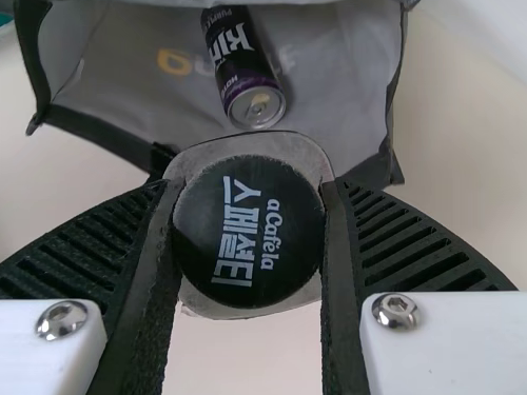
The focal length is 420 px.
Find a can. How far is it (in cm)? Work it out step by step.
Pixel: (251, 90)
Opposite edges: (216, 74), (267, 59)
Size in the image = √((267 - 216)² + (74 - 59)²) = 53 px
Physical size ≈ 4.9 cm
Distance = focal length · physical size / size in the image = 420 · 4.9 / 53 = 38.8 cm
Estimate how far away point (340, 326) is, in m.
0.07
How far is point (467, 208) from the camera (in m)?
0.39
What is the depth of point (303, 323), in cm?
34.5
